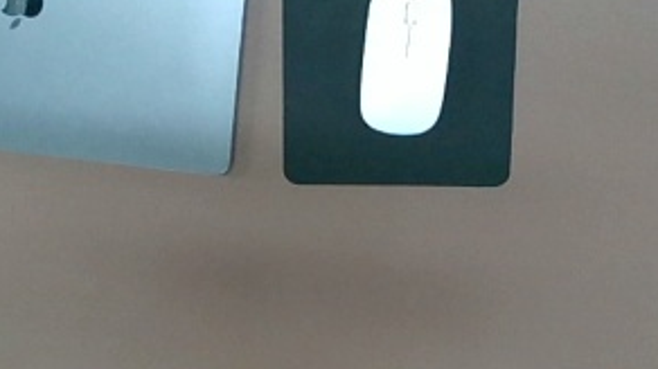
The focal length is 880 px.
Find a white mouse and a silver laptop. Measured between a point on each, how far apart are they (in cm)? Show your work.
White mouse: pixel (411, 7), depth ≈ 60.8 cm
Silver laptop: pixel (30, 1), depth ≈ 60.3 cm
Offset in the image plane ≈ 26.4 cm
Depth offset = 60.8 − 60.3 = 0.5 cm
Straight-line distance = √(offset in the image plane² + depth offset²) = √(26.4² + 0.5²) = 26.4 cm
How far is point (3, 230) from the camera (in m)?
0.649
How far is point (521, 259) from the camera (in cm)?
64.5
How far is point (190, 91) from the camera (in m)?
0.614
